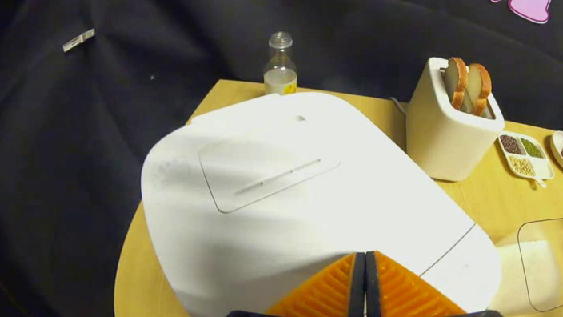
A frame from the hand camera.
<question>Guess how far point (169, 246) is from the lens. Give it in cm.</question>
<answer>It's about 17.1 cm away.</answer>
<question>What's the length of the vector from point (169, 246) to point (297, 201) (cm)?</question>
<answer>Straight line: 10.9 cm.</answer>
<question>In this image, which is closer: point (237, 159) or point (297, 201)?</question>
<answer>It looks like point (297, 201) is nearer.</answer>
<question>Is it point (231, 121) or point (229, 174) that's closer to the camera?</question>
<answer>It's point (229, 174).</answer>
<question>What is the Euclidean distance between point (231, 121) and point (257, 122) (cm)?</question>
<answer>Roughly 2.9 cm.</answer>
<question>Depth to point (257, 122), please. Give it in cm.</question>
<answer>About 25.6 cm from the camera.</answer>
